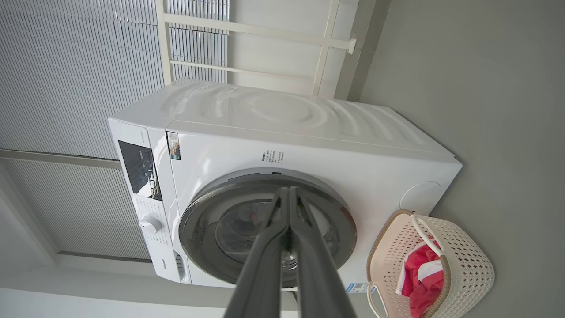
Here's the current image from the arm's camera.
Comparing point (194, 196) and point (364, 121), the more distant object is point (364, 121).
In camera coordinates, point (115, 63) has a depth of 45 inches.
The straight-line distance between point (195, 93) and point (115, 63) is 35 inches.
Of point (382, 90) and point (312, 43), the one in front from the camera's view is point (382, 90).
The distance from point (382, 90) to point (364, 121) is 16 inches.
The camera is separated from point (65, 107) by 49 inches.
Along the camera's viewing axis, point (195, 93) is 24 inches out.
